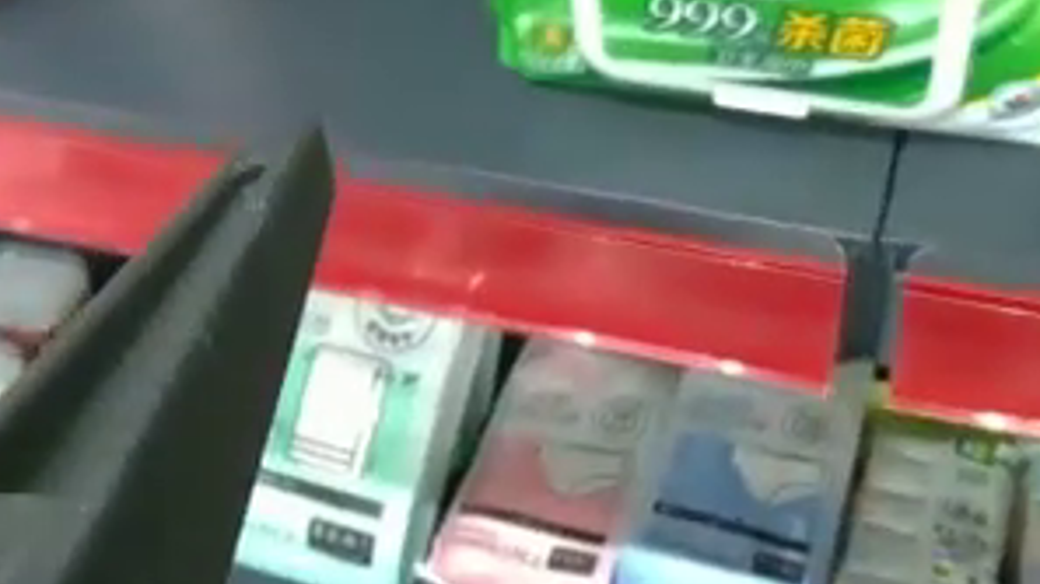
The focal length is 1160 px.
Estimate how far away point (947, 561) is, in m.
0.647
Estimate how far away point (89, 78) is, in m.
0.406
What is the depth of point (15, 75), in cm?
41.1
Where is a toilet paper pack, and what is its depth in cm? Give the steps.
Pixel: (737, 519)
Edges: (645, 477), (840, 521)
Apparent size = sqrt((840 - 645)^2 + (521 - 477)^2) = 200 px
Actual size: about 11.6 cm
Depth = focal length * actual size / apparent size = 1160 * 11.6 / 200 = 67.3 cm
